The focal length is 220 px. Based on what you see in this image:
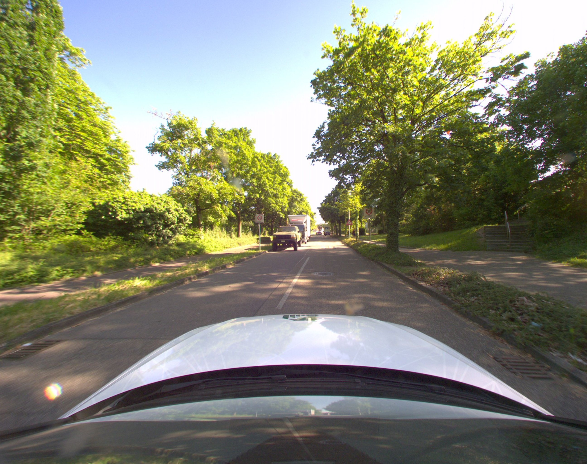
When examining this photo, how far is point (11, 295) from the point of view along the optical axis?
5.64 metres

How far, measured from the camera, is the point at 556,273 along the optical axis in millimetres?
6690

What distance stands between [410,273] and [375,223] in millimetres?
53259

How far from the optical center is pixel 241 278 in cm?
728

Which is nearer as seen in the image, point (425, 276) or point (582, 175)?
point (425, 276)

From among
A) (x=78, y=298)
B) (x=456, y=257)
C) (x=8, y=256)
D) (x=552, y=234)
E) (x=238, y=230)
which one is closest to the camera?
(x=78, y=298)

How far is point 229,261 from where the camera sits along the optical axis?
11.0m

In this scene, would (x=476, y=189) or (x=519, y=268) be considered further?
(x=476, y=189)

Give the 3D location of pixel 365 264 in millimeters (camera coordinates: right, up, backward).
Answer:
(3087, -1539, -9996)

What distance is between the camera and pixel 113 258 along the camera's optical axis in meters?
9.63

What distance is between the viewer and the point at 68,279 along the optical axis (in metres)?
7.31

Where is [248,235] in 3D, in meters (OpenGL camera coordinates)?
(-6.37, -0.58, -28.36)

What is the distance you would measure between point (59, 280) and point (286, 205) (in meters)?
22.4

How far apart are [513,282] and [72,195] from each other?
16.7 meters

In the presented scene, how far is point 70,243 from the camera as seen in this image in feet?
32.5

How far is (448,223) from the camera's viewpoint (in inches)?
796

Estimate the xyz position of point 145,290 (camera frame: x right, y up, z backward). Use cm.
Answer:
(-392, -152, -568)

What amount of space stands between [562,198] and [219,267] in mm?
18734

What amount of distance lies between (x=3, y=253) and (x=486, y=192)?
96.8ft

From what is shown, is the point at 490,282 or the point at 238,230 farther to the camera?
the point at 238,230

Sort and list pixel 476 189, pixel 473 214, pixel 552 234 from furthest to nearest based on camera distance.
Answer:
pixel 476 189, pixel 473 214, pixel 552 234

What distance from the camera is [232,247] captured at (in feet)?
65.0

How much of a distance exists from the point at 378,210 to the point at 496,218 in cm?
1180
